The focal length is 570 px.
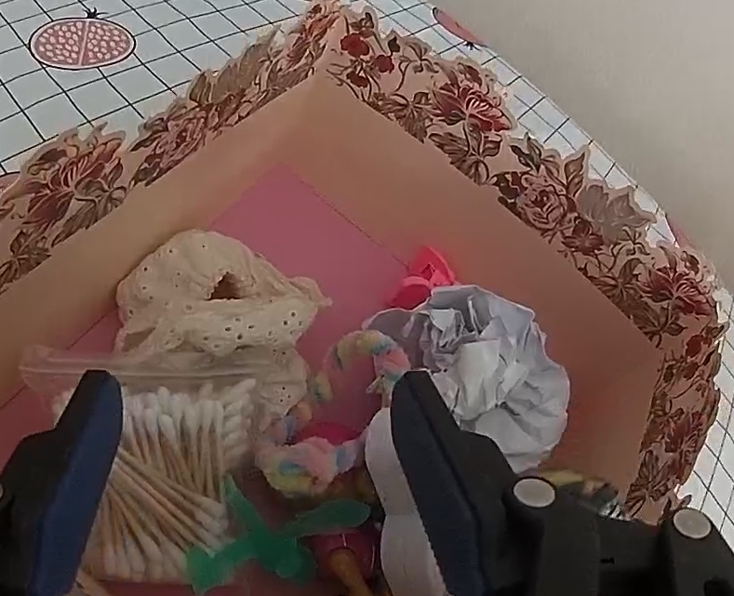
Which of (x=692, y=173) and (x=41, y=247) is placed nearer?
(x=41, y=247)

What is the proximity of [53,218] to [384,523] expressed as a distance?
0.15 m

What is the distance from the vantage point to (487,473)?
0.294ft

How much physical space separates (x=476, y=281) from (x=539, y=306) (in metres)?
0.04

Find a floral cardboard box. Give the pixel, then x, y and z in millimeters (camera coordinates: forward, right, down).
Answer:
(70, 192), at (146, -84, -30)

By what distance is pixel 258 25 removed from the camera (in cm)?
38.5

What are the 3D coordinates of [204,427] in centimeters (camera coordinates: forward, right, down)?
(19.1, -5.5, 4.6)

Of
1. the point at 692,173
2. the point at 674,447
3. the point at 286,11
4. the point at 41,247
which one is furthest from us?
the point at 692,173

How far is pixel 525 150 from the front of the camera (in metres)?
0.24

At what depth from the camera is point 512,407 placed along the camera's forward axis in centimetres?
24.0

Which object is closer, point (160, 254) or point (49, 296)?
point (49, 296)

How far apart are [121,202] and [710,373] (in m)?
0.24

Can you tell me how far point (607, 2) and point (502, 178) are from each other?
13.63 inches

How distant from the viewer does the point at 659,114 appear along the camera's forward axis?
1.602 ft

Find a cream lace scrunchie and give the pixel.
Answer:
[219, 291]

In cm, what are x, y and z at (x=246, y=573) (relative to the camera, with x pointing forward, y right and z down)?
(19.6, -4.1, 10.5)

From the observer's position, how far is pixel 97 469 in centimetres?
9.5

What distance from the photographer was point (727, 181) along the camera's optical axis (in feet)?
1.56

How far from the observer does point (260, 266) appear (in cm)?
25.1
